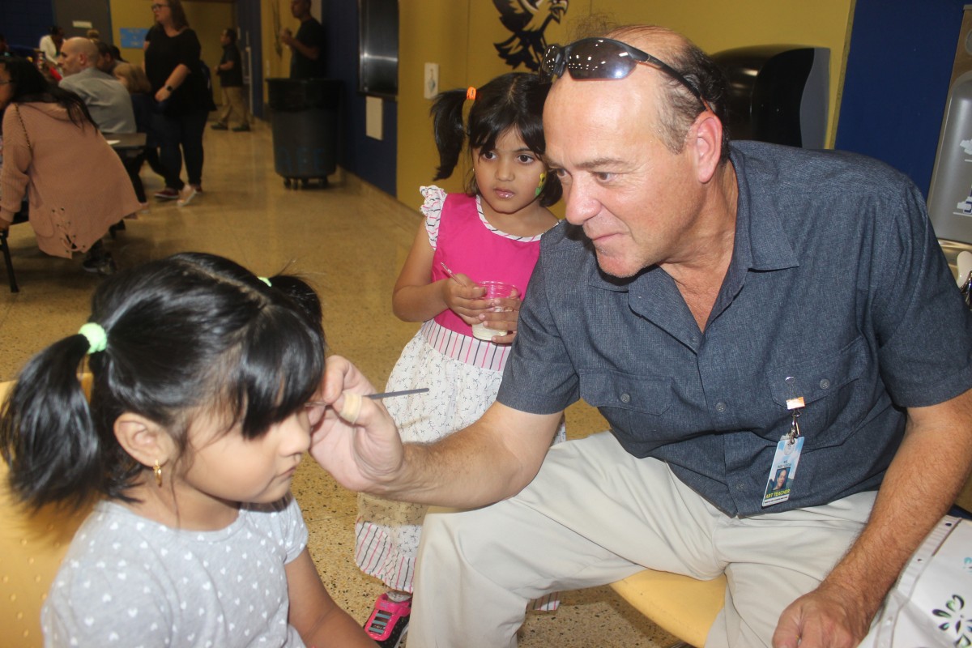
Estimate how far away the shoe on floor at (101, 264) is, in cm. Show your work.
Endpoints: (81, 264), (116, 264)
True size ~ 21.3 cm
Apparent size = 116 - 81 = 35 px
Focal length ~ 750 px
Depth = focal length * true size / apparent size = 750 * 21.3 / 35 = 456.4 cm
